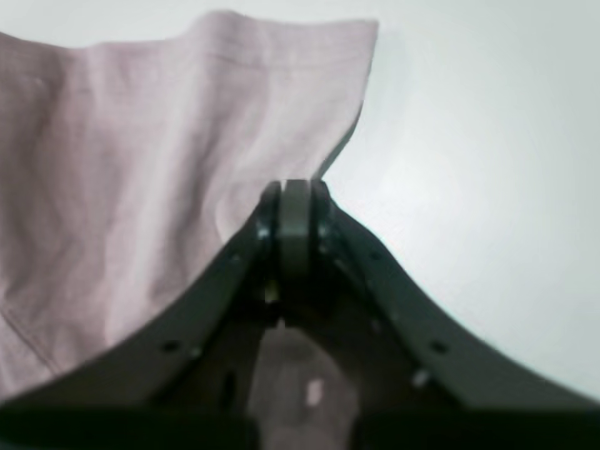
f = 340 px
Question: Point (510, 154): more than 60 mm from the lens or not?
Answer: yes

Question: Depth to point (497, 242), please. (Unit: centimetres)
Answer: 10.0 cm

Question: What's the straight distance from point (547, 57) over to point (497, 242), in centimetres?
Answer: 5.9 cm

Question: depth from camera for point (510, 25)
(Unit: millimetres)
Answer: 101 mm

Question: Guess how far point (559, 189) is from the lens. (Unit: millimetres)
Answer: 97 mm

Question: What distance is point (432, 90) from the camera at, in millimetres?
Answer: 105 mm

